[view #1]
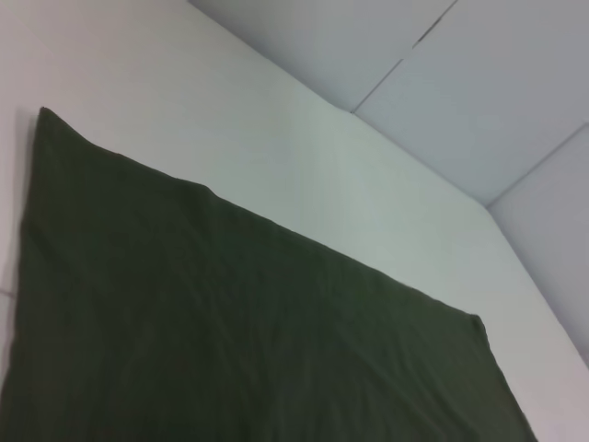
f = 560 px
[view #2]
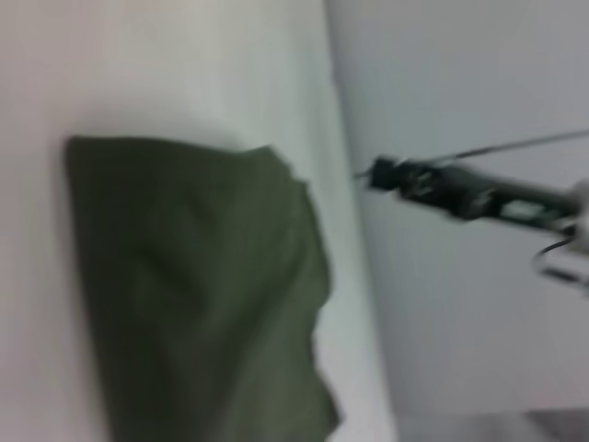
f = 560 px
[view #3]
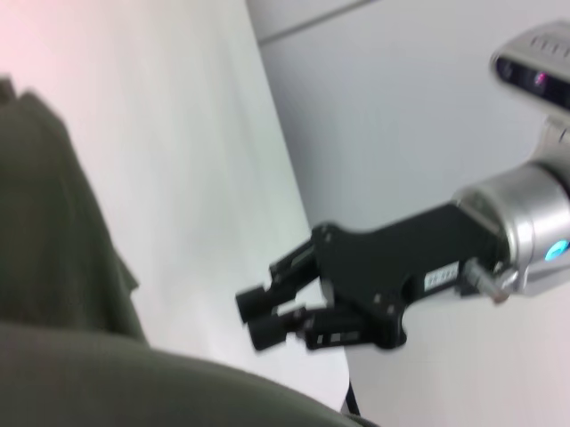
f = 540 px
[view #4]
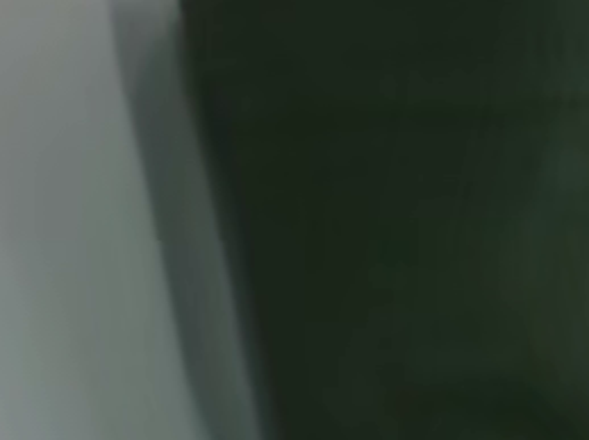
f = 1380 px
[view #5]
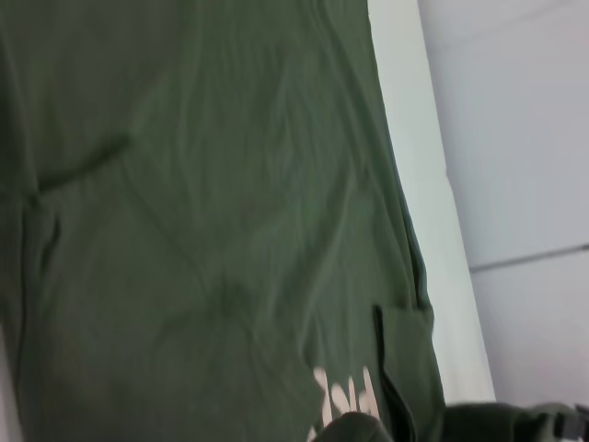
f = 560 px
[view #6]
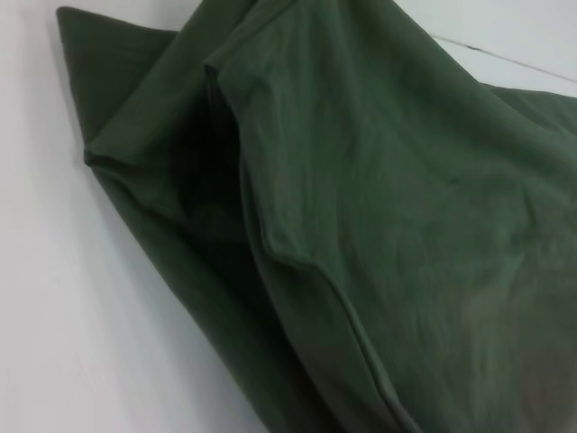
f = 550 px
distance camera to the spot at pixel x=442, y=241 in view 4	0.164m
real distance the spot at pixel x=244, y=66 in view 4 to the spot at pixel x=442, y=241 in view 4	0.032m
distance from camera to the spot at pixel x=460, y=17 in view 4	0.162m
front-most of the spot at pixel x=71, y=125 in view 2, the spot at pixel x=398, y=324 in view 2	The spot at pixel x=71, y=125 in view 2
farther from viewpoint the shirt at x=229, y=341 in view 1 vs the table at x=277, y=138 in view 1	The table
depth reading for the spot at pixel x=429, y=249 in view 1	0.722m
